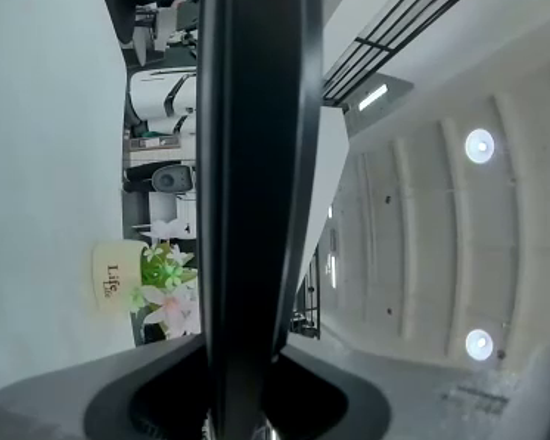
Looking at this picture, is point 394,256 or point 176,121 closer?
point 176,121

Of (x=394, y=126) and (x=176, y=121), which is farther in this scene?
(x=394, y=126)

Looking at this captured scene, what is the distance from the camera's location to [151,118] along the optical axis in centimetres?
210.1

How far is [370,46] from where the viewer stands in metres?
2.417

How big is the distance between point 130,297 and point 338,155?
3825 millimetres

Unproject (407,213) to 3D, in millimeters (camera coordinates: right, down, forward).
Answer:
(3161, -155, 5133)

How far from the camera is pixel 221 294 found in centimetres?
6.8

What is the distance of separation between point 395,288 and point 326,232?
106.61 inches

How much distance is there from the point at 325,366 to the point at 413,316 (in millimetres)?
6175

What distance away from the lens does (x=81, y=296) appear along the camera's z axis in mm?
222

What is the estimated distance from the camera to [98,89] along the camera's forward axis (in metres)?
0.274

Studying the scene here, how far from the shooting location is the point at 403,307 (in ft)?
16.723

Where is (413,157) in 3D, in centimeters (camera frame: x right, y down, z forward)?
(322.0, -140.6, 484.2)

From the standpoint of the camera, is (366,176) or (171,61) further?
(366,176)

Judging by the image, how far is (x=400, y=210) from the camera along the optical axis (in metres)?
5.315

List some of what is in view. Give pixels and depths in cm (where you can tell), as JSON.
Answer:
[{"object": "pot", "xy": [115, 276], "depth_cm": 26.1}, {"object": "keyboard", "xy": [251, 132]}]

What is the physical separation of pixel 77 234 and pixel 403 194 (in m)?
6.037

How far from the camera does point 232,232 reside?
6.5 centimetres
